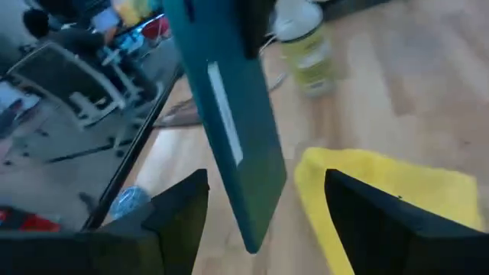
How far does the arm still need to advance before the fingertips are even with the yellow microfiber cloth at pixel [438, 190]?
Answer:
roughly 12.2 cm
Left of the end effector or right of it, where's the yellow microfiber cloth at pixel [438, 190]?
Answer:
right
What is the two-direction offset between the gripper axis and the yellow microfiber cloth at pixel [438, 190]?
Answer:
right 18.6 cm / down 7.8 cm
